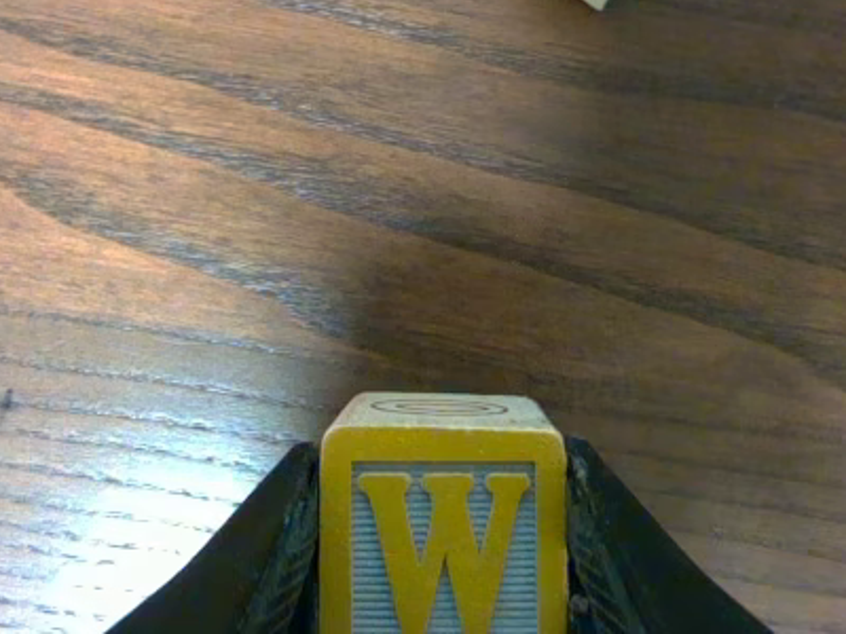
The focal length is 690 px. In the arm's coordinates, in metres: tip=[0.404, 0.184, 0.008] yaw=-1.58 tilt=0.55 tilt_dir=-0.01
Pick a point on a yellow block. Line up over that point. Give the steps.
Yellow block: pixel (443, 542)
Where the gripper would land: (427, 502)
Offset right in the image ≈ 0.001 m
Offset up in the image ≈ -0.002 m
Image right, in the arm's axes = (cos(yaw), sin(yaw)) = (cos(-1.58), sin(-1.58)) = (-0.009, -1.000)
Image up, in the arm's axes = (-sin(yaw), cos(yaw)) = (1.000, -0.009)
Move = offset right * image right + offset up * image up = 0.001 * (-0.009, -1.000) + (-0.002) * (1.000, -0.009) = (-0.002, -0.001) m
New position = tip + move = (0.404, 0.184) + (-0.002, -0.001) = (0.402, 0.183) m
Distance to move = sqrt((-0.002)^2 + (-0.001)^2) = 0.002 m
Lined up to begin with (within 0.02 m)? 0.002 < 0.02, so yes
